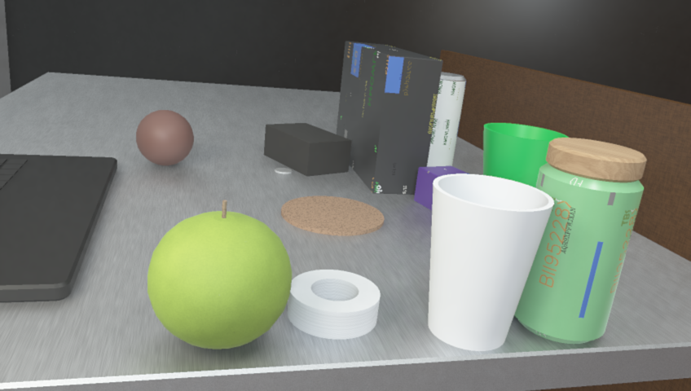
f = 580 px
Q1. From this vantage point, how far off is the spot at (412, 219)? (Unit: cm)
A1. Approximately 59.0 cm.

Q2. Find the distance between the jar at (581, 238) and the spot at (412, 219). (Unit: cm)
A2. About 24.5 cm.

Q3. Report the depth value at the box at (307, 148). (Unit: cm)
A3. 69.0 cm.

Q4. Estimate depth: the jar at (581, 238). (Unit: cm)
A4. It's about 35.8 cm away.

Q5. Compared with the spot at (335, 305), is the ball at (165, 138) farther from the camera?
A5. yes

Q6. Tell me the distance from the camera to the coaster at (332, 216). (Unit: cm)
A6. 56.3 cm.

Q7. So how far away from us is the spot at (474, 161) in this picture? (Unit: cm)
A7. Around 86.6 cm.

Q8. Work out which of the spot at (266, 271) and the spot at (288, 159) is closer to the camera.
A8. The spot at (266, 271) is nearer.

